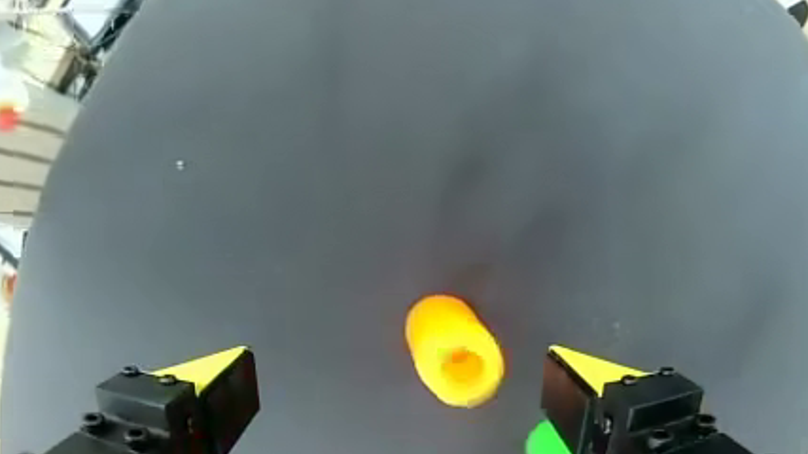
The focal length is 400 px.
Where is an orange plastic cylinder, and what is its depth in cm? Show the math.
Position in the image: (456, 350)
Opposite edges: (420, 376), (483, 326)
Size in the image = sqrt((483 - 420)**2 + (376 - 326)**2) = 80 px
True size ~ 2.6 cm
Distance from the camera = focal length * true size / size in the image = 400 * 2.6 / 80 = 13.0 cm
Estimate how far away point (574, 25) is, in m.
0.19
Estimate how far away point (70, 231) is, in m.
0.17
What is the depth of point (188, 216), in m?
0.17
